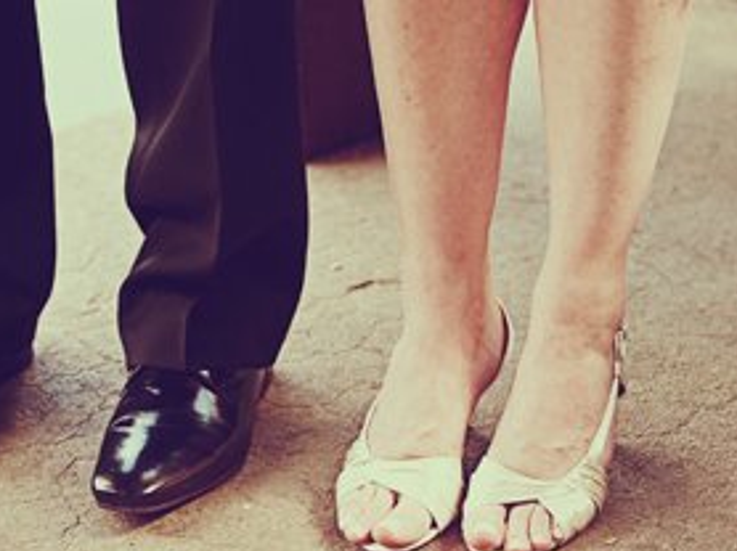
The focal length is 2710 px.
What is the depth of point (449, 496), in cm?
221.1
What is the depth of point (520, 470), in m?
2.201
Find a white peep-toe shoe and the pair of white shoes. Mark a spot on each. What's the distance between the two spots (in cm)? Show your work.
White peep-toe shoe: at (412, 472), depth ≈ 220.7 cm
Pair of white shoes: at (491, 480), depth ≈ 220.2 cm
Offset in the image plane ≈ 6.5 cm
Depth offset = 220.7 - 220.2 = 0.5 cm
Straight-line distance = √(offset in the image plane² + depth offset²) = √(6.5² + 0.5²) = 6.5 cm
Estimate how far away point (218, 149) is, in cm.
215.5
